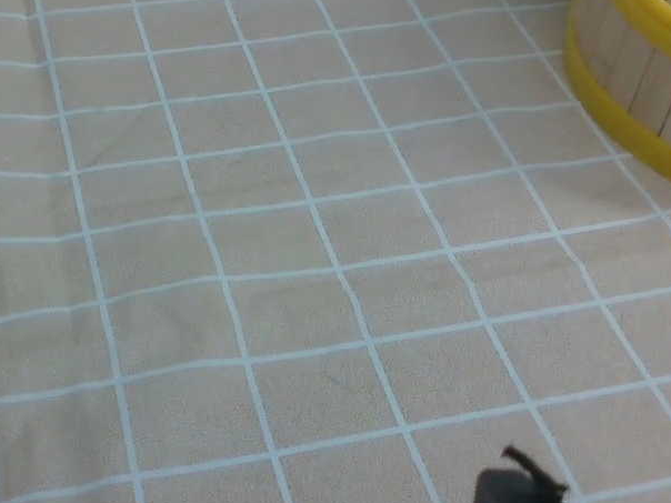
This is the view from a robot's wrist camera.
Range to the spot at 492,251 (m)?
0.423 meters
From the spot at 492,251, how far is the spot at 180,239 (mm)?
129 millimeters
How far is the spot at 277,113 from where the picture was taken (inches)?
18.6 inches
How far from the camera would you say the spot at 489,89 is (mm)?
499 millimeters
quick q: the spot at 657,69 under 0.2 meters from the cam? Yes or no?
no
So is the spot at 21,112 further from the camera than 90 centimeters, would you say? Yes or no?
no
